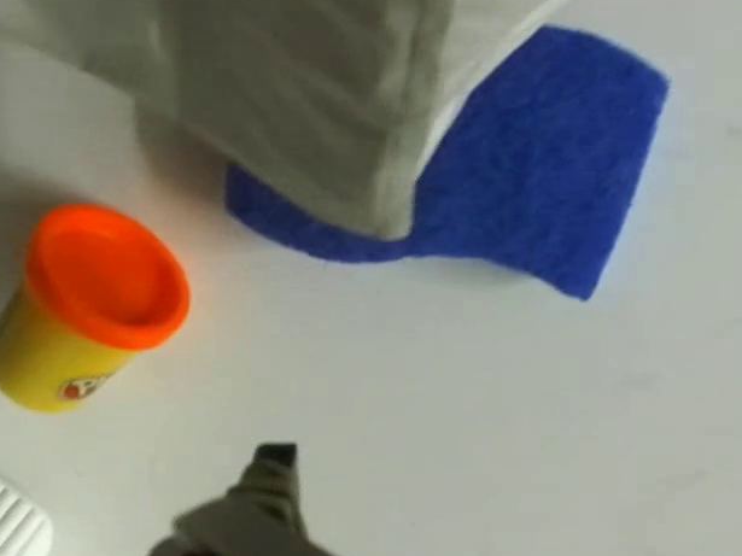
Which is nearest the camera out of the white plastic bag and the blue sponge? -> white plastic bag
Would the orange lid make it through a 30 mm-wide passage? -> nope
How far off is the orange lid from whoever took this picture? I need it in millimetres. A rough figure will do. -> 265
